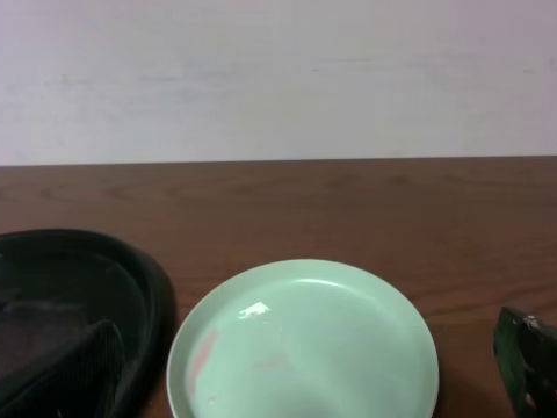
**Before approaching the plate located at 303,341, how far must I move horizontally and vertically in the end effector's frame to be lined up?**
To line the gripper up with the plate located at 303,341 in its own frame, it should move 0.4 centimetres right and 14.7 centimetres down.

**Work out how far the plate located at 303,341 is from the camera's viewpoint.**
Roughly 29.4 centimetres.

